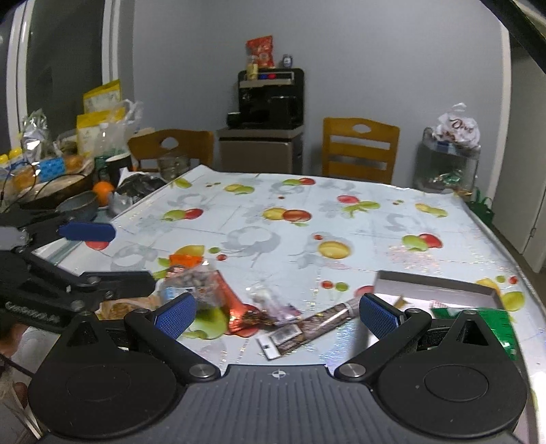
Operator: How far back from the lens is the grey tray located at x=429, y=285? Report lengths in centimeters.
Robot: 29.2cm
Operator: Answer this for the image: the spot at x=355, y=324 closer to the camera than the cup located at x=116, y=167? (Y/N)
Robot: Y
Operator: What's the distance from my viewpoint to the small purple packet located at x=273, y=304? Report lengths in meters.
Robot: 0.299m
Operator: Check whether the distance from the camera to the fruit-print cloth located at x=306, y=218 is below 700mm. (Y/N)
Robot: Y
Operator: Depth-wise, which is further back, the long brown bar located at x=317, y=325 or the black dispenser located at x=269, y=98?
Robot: The black dispenser
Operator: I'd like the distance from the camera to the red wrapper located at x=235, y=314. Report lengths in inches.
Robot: 11.4in
